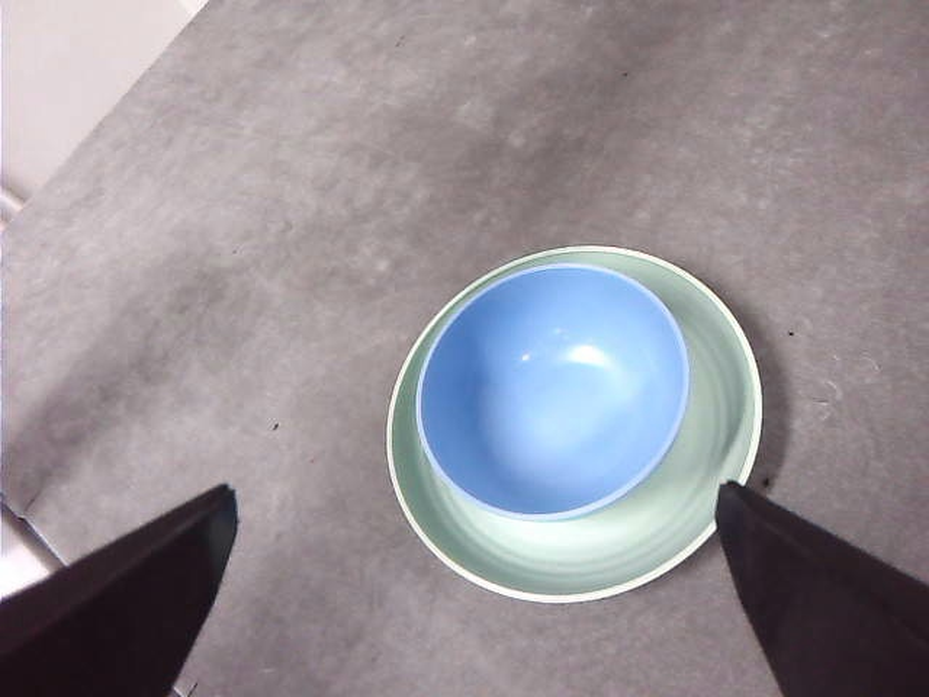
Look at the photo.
To be horizontally centred in the wrist-camera photo, does the green plate at pixel (604, 552) need to move right or left?
a: right
b: left
Answer:
b: left
Is the green plate at pixel (604, 552) too wide for fingers limited to a 0.1 m opening?
a: No
b: Yes
Answer:
b: Yes
For reaching the green plate at pixel (604, 552), does the blue bowl at pixel (553, 385) go up or down in the picture?
a: up
b: down
Answer:
b: down
